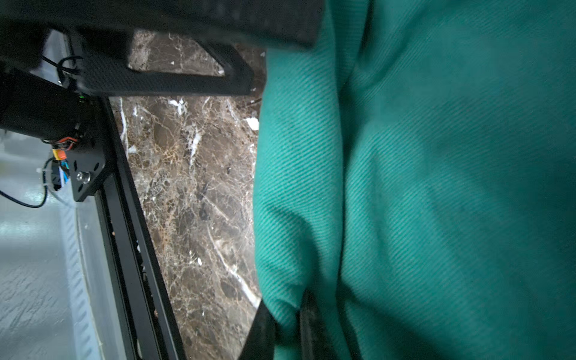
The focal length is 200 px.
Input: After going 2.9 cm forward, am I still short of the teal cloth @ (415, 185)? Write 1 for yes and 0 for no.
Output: 0
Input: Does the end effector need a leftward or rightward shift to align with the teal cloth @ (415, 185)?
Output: right
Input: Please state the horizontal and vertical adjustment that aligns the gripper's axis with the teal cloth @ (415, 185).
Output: right by 5.5 cm, up by 4.8 cm
